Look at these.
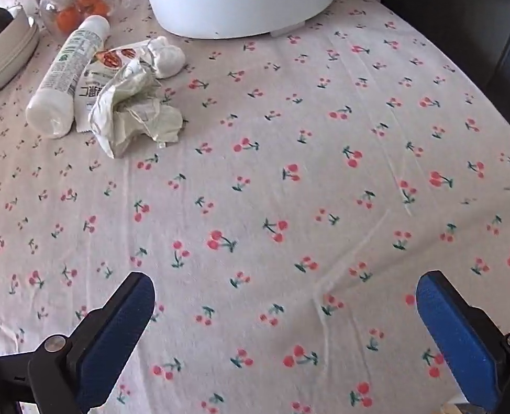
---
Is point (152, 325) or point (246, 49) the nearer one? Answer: Point (152, 325)
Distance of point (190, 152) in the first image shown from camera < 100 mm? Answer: No
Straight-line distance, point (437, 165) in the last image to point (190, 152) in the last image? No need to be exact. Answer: 180 mm
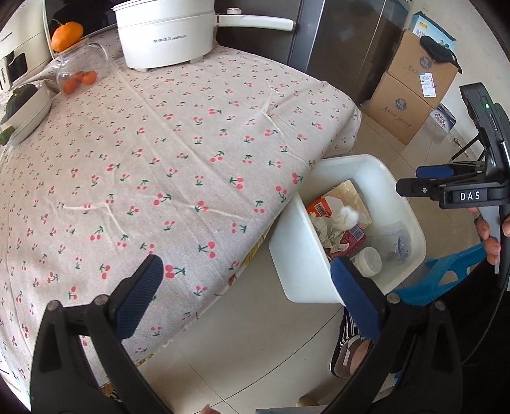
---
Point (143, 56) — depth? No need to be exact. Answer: 265 mm
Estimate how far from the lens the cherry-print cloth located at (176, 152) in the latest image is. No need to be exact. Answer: 208 mm
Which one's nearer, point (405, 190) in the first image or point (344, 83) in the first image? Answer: Point (405, 190) in the first image
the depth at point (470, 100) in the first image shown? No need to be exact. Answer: 220 mm
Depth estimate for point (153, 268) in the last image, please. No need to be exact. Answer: 92 mm
